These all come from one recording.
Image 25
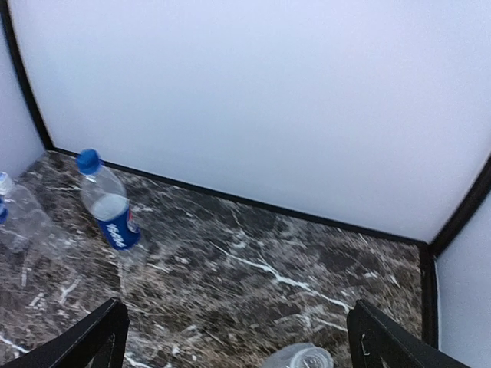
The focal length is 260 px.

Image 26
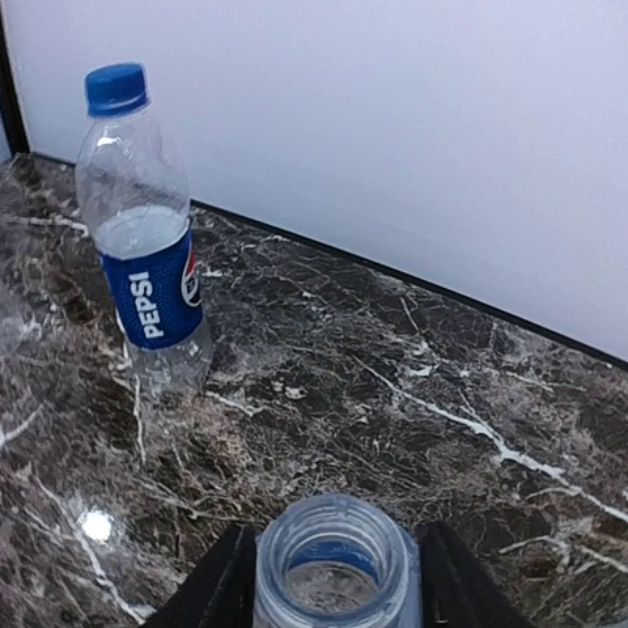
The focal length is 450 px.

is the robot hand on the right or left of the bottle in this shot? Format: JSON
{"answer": "right"}
